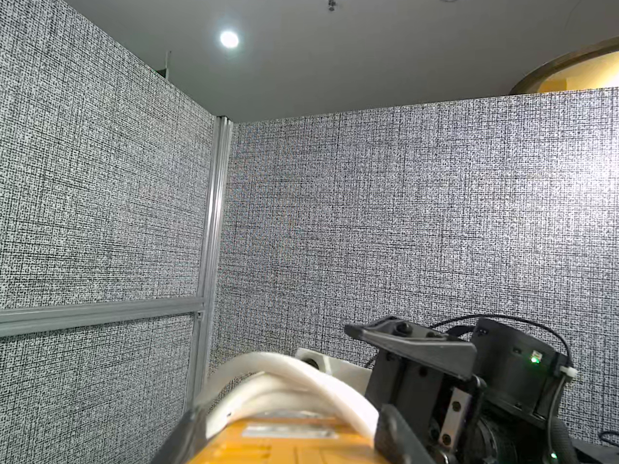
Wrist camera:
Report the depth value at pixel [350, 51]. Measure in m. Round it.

2.36 metres.

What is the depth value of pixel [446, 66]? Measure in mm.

2509 millimetres.

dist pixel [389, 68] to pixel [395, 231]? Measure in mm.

2177 millimetres.

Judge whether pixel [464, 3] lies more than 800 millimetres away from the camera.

Yes.

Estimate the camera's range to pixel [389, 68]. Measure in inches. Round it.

100 inches.

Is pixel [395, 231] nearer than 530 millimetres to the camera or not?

No.

